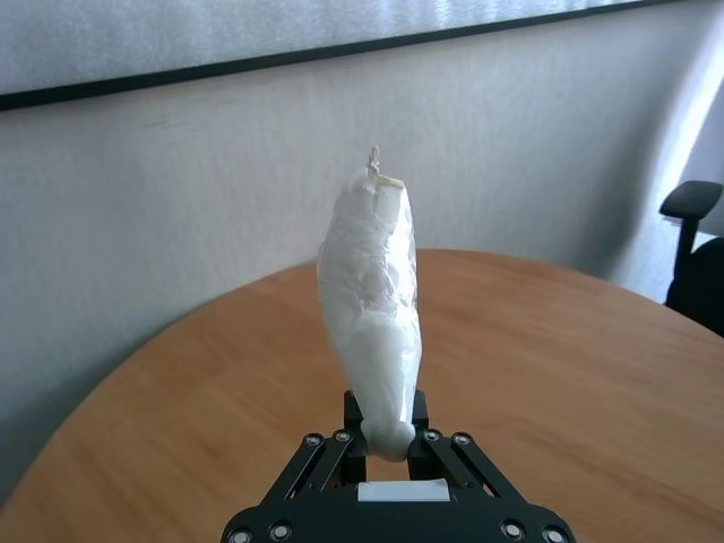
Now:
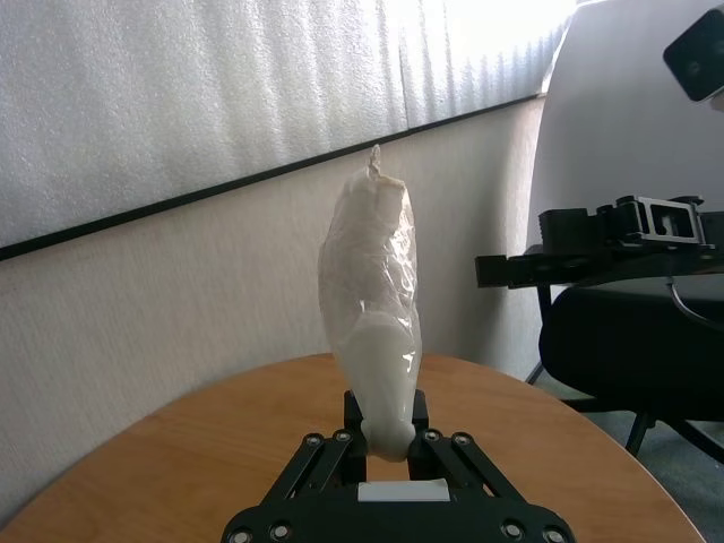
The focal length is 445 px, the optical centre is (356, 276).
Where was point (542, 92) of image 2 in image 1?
out of view
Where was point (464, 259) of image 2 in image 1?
[602, 182]
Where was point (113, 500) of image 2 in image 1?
[236, 345]
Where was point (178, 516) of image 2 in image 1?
[296, 372]
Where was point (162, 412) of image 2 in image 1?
[280, 276]
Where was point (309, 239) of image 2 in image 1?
[447, 125]
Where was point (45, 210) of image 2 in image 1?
[200, 39]
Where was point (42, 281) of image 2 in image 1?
[188, 119]
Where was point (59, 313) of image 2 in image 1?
[200, 157]
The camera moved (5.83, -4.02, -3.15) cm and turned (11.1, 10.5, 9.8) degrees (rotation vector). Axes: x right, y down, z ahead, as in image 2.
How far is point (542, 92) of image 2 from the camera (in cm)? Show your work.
Match in image 1: out of view, so can't triangulate
Depth: about 131.1 cm
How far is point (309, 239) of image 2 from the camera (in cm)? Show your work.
Match in image 1: (447, 125)
Lens distortion: small
Corrected for the turn = (447, 125) rotated by (-11.1, -10.5, -9.8) degrees = (344, 212)
Parallax in x = 344 - 309 = 35 px
Pixels from centre = 344 - 356 = -12 px
Depth = (focal length * move right - pixels from centre * move ahead) / parallax = (445 * 5.83 - (-12) * (-3.15)) / 35 = (2594.35 - 37.8) / 35 = 2556.55 / 35 = 73.0 cm
